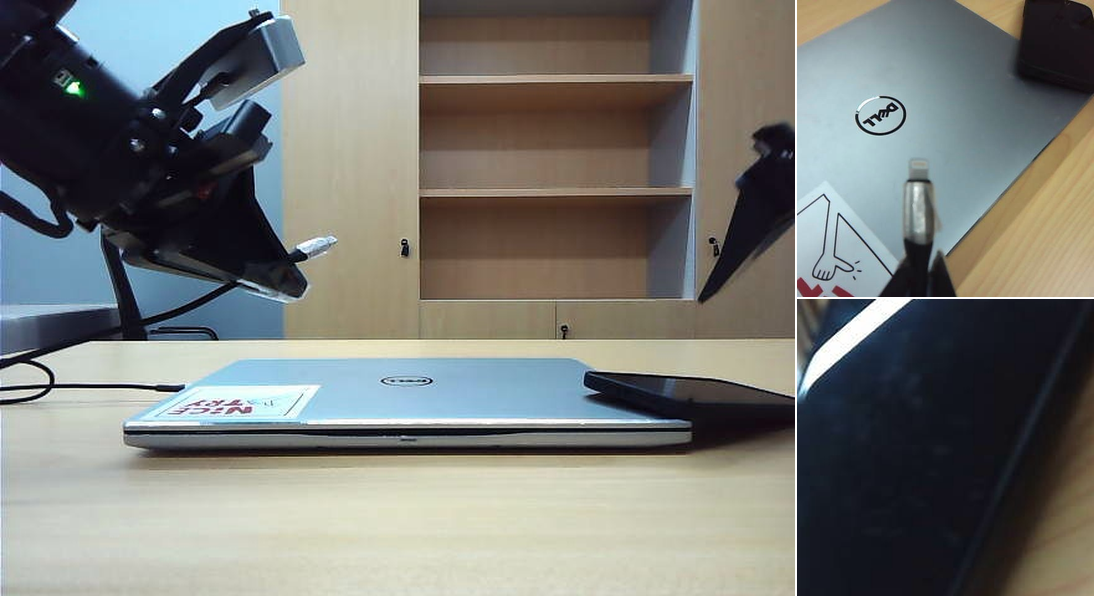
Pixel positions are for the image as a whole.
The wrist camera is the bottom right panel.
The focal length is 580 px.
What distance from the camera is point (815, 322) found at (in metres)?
0.209

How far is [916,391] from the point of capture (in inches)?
5.51

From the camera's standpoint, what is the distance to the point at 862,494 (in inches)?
5.91

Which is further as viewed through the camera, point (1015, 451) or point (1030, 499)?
point (1030, 499)

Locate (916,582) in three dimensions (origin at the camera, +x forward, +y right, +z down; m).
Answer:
(0.137, -0.007, 0.032)

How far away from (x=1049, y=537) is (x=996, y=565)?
0.065 feet

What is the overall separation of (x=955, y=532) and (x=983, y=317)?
48mm

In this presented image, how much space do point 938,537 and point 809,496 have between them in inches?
1.92

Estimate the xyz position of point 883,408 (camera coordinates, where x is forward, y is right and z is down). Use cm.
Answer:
(14.7, -1.6, -1.0)

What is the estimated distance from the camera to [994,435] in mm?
127

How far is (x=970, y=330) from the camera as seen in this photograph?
131 millimetres

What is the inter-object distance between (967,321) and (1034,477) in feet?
0.138

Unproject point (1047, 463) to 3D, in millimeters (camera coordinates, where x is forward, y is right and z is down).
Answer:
(142, 25, 4)

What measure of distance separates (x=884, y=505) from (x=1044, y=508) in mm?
39

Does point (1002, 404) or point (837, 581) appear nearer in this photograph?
point (1002, 404)

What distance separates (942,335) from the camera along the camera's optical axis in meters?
0.136

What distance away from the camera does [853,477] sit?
15.3cm

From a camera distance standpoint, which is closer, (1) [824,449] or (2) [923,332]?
(2) [923,332]

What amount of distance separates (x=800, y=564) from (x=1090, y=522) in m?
0.083

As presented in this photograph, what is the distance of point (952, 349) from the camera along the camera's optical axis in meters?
0.134

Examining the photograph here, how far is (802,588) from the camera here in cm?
16.5
